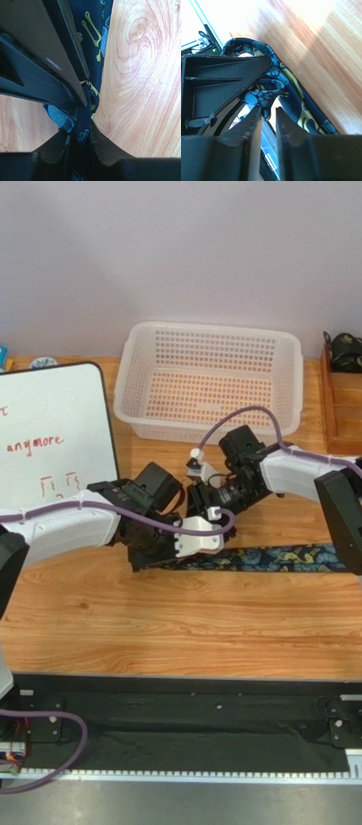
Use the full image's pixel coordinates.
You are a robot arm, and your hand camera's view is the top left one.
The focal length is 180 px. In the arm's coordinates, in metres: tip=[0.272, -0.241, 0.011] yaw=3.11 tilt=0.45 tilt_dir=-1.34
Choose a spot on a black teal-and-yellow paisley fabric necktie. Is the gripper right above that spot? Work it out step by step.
Black teal-and-yellow paisley fabric necktie: pixel (95, 40)
Where the gripper would land: (81, 119)
Offset right in the image ~ 0.010 m
Offset up in the image ~ 0.067 m
Image right, in the arm's axes = (cos(yaw), sin(yaw)) = (cos(3.11), sin(3.11)) = (-1.000, 0.032)
Image up, in the arm's axes = (-sin(yaw), cos(yaw)) = (-0.032, -1.000)
Move = offset right * image right + offset up * image up = 0.010 * (-1.000, 0.032) + 0.067 * (-0.032, -1.000) = (-0.012, -0.067) m
Target = tip + move = (0.272, -0.241) + (-0.012, -0.067) = (0.260, -0.308) m
Distance to move = sqrt((-0.012)**2 + (-0.067)**2) = 0.068 m
Lined up (within 0.02 m)? 0.068 >= 0.02, so no
